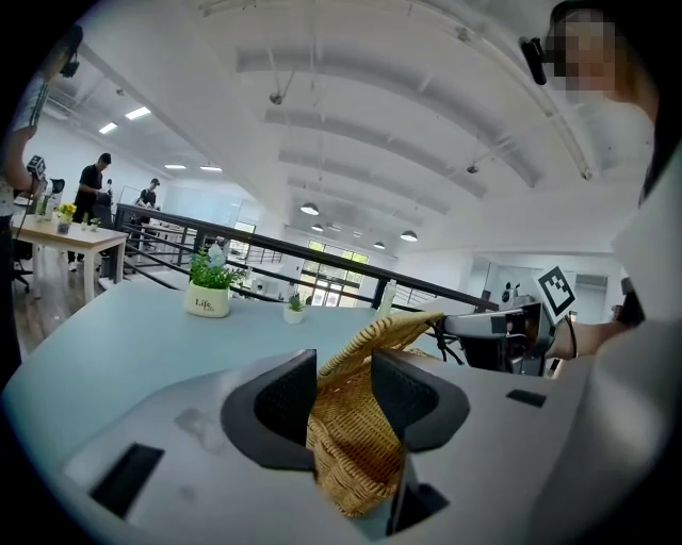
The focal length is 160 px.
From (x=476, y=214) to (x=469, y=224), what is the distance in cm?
33.2

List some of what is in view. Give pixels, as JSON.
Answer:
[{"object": "wicker", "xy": [350, 453]}]

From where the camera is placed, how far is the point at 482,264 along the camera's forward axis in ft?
13.01

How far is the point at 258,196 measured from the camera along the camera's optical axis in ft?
12.96

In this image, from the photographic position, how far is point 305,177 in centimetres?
459.8

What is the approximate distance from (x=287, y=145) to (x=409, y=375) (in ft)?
16.21

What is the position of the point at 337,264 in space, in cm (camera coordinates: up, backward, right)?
(5.7, -104.6, -4.6)

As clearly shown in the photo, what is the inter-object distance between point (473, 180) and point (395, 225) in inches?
130.03

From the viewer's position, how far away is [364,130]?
8.840 feet

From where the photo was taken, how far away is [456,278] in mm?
4033

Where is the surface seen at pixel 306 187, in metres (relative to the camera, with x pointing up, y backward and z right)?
(2.968, -5.148, -1.313)

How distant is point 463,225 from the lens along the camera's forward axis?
388.8 cm

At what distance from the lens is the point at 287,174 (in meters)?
4.60

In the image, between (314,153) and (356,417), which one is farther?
(314,153)

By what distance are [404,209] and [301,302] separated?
551.8cm

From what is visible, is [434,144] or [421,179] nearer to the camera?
[434,144]

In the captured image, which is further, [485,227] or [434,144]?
[485,227]

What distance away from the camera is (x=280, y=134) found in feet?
9.90
